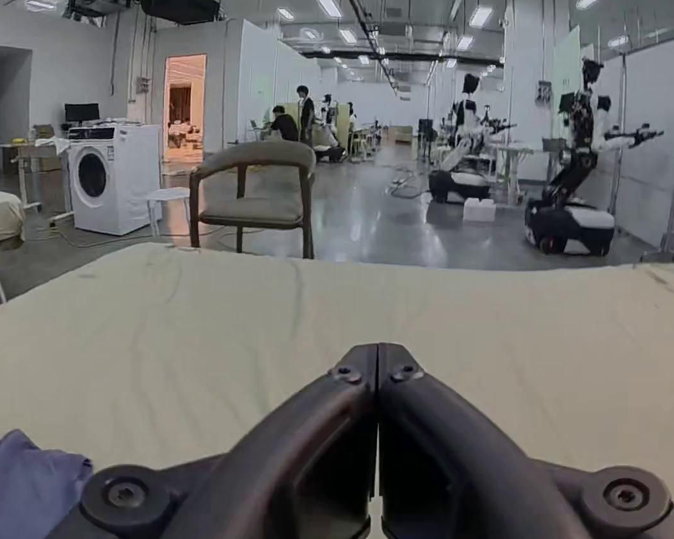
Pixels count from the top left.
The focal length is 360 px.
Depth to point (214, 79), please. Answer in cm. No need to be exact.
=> 624
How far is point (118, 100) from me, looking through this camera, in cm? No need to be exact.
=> 612
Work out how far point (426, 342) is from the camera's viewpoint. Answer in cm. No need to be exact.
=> 66
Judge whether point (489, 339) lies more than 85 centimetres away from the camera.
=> No.
